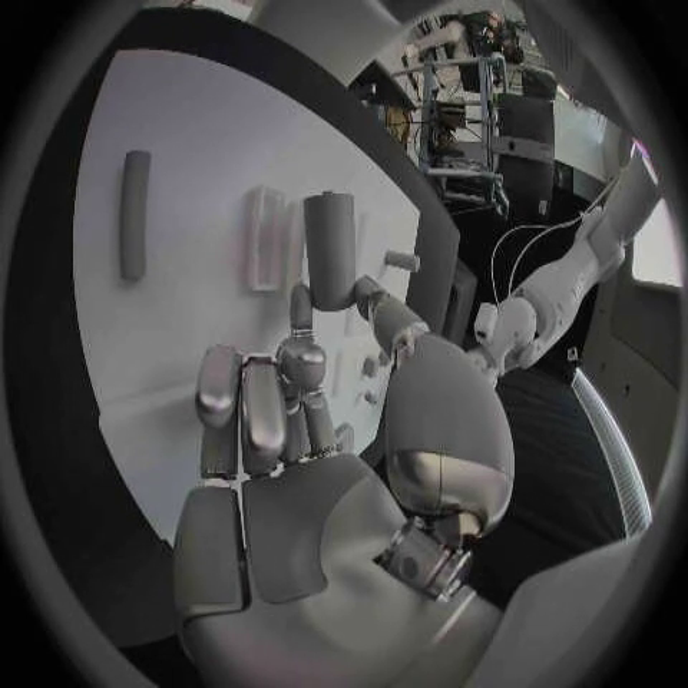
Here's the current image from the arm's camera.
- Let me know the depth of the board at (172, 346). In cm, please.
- It's roughly 9.5 cm from the lens.
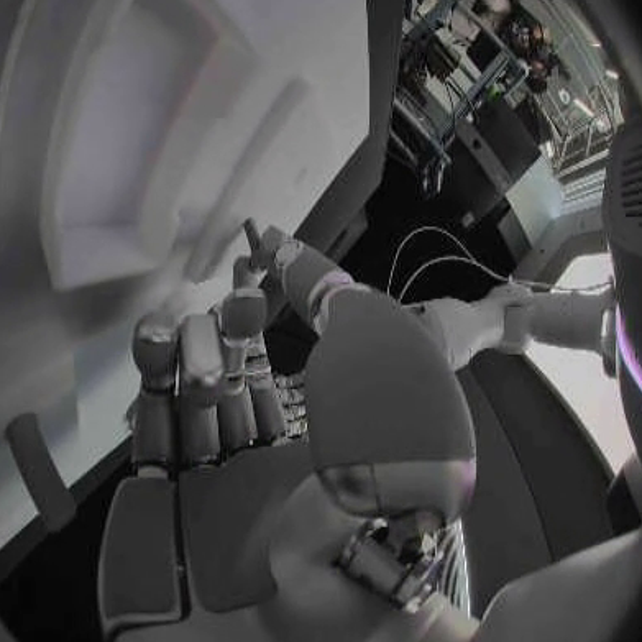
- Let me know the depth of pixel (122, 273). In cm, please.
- It's roughly 6.8 cm from the lens.
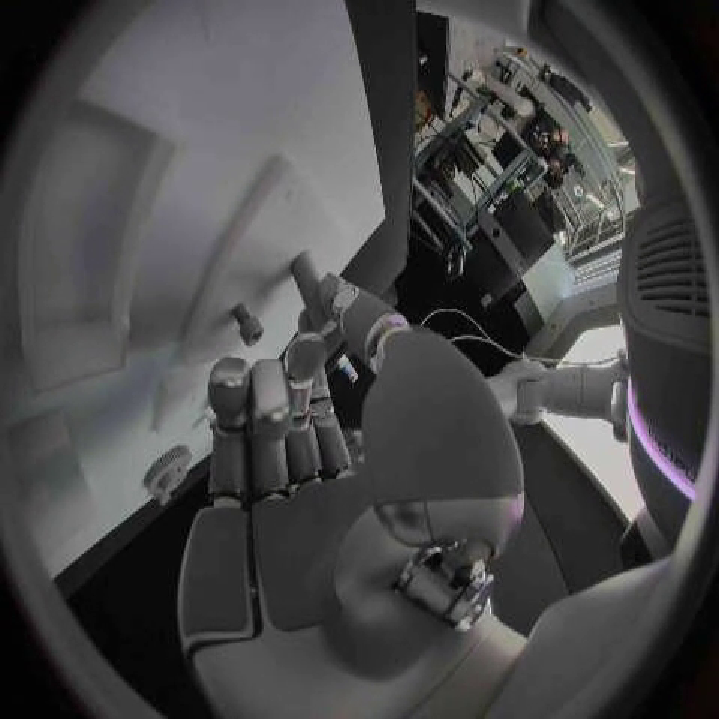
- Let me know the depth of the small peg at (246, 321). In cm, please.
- It's roughly 10.8 cm from the lens.
